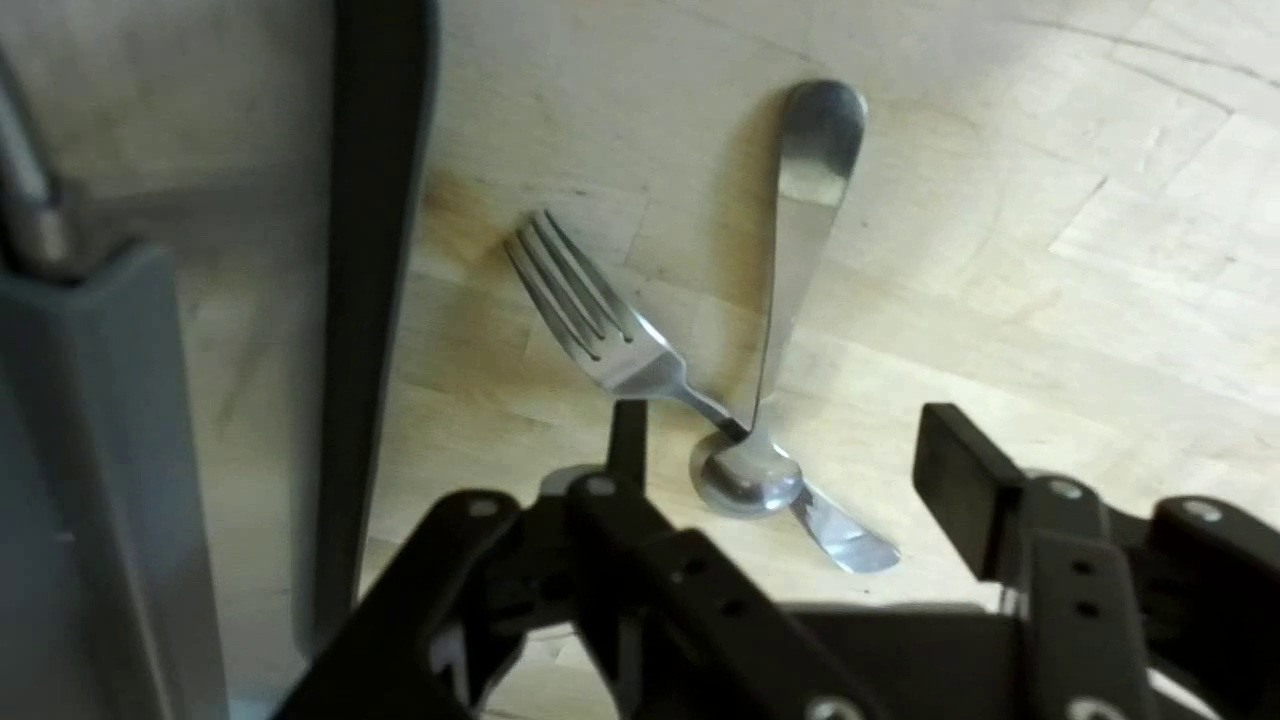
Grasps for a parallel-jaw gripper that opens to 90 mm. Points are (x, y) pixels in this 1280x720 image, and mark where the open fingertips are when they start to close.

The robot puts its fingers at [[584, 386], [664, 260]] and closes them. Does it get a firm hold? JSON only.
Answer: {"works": true}

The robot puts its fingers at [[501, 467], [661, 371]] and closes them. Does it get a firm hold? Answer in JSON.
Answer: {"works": false, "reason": "finger_hits_object"}

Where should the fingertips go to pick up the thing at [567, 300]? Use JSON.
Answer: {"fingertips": [[567, 375], [700, 300]]}

